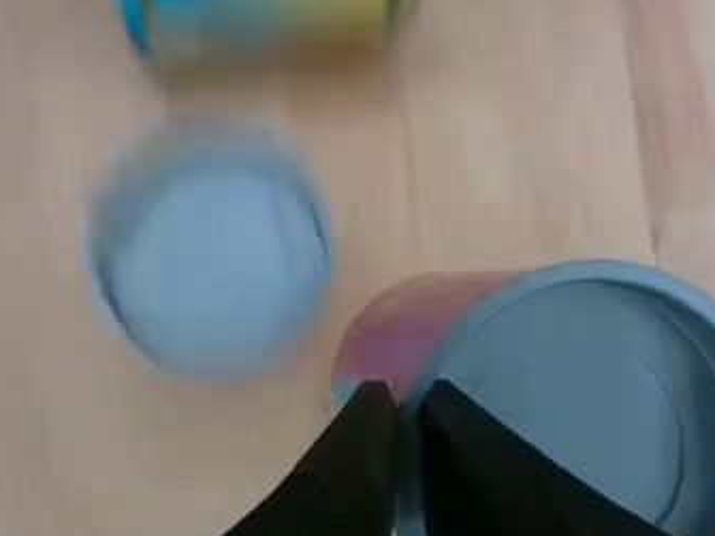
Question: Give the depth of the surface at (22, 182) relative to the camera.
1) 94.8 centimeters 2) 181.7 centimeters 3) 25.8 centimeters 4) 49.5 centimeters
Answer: 3

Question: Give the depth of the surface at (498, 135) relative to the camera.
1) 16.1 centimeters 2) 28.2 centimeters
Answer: 2

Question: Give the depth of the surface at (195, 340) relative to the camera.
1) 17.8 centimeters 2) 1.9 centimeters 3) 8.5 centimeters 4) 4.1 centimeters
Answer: 1

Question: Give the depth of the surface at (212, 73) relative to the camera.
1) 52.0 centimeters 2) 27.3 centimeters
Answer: 2

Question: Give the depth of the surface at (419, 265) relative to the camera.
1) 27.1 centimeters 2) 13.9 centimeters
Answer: 1

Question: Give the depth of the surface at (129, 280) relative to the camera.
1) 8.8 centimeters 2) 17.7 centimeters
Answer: 2

